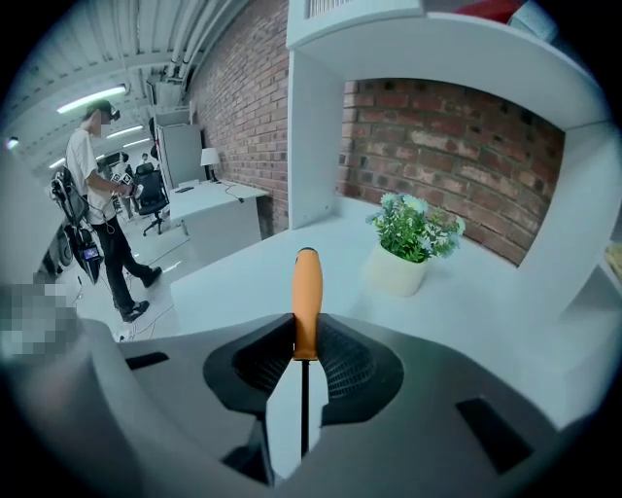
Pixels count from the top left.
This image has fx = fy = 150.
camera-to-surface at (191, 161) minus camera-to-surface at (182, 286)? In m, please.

1.288 m

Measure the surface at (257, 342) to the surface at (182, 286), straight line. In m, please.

0.308 m

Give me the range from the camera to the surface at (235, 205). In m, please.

0.832 m

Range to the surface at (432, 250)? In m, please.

0.223 m

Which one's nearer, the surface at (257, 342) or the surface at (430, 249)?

the surface at (257, 342)

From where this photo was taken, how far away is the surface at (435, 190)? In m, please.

0.378 m

